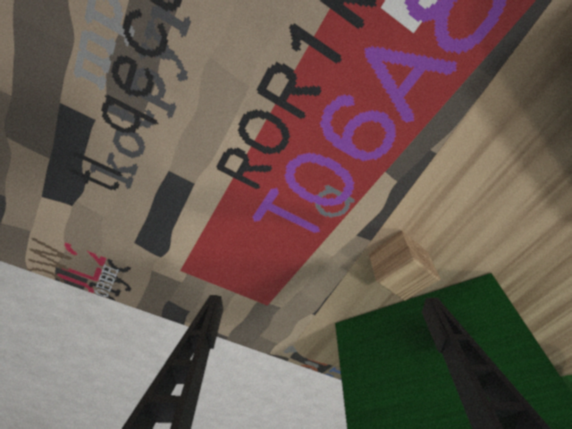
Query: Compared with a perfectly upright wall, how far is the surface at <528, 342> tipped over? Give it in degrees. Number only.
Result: 0
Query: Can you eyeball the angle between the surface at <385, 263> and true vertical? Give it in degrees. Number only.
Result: 0
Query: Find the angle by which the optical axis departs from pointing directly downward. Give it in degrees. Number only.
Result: 36
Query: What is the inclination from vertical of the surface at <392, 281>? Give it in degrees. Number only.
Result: 90
